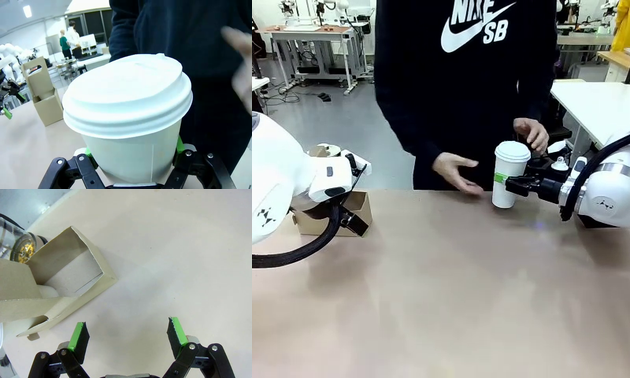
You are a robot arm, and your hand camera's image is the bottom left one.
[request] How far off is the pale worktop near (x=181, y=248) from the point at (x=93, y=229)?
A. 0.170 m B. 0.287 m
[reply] A.
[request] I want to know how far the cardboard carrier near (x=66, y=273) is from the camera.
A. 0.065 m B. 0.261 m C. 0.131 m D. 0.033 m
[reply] B.
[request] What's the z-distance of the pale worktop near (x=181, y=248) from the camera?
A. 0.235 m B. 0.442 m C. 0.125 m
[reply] A.
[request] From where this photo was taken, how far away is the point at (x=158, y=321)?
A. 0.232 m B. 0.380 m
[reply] A.
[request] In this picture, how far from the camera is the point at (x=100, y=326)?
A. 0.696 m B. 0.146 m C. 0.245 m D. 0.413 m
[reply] C.
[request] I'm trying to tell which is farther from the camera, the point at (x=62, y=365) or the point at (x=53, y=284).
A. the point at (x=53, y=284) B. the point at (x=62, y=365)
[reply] A.
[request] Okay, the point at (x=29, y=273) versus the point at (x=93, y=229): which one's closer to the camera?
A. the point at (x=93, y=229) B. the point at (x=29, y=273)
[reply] B.
